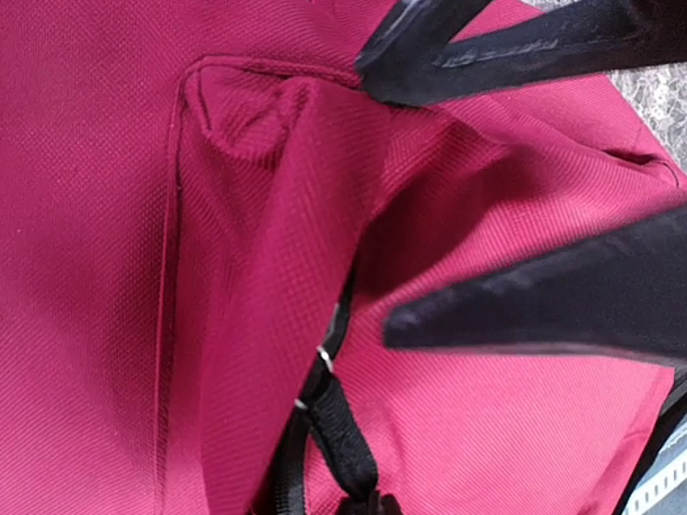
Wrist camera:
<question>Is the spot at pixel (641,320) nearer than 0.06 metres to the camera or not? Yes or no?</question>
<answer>Yes</answer>
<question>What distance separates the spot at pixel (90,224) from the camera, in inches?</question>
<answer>4 inches</answer>
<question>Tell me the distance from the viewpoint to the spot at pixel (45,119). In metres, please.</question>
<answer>0.09 metres</answer>
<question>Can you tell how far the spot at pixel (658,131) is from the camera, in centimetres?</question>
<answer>22 centimetres</answer>
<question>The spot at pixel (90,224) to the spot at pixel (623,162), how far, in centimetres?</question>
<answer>19 centimetres</answer>
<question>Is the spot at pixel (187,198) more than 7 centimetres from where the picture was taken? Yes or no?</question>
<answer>Yes</answer>
